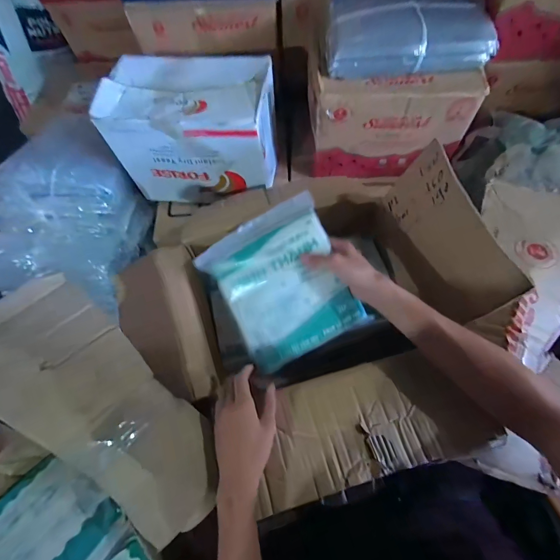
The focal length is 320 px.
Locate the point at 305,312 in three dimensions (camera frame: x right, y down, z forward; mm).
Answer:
(41, 53, 508)

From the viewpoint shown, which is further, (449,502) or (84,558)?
(84,558)

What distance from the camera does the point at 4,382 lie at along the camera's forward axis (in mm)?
389

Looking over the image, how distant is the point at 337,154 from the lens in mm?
777

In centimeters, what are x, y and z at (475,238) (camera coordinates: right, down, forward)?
(27.4, -5.8, 43.7)

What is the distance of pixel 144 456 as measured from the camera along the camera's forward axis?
398 millimetres

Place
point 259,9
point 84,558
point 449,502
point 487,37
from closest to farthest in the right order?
point 449,502
point 84,558
point 487,37
point 259,9

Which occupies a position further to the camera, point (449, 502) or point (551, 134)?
point (551, 134)

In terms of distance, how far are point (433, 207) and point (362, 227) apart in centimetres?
17.7

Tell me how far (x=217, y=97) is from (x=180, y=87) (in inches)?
3.61

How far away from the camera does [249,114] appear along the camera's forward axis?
23.62 inches

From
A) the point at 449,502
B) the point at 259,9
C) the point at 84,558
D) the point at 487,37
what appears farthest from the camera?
the point at 259,9

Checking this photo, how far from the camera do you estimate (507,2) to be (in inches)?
24.95

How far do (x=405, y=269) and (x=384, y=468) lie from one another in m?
0.343

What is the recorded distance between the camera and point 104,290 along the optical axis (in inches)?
29.34

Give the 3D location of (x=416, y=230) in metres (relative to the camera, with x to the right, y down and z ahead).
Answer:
(0.235, -0.086, 0.541)

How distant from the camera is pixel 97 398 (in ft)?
1.374

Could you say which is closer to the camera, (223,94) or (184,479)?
(184,479)

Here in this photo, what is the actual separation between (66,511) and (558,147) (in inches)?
46.04

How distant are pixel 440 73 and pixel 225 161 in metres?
0.490

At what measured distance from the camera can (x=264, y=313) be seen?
0.513 metres

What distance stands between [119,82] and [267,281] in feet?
1.758

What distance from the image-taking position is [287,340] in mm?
505
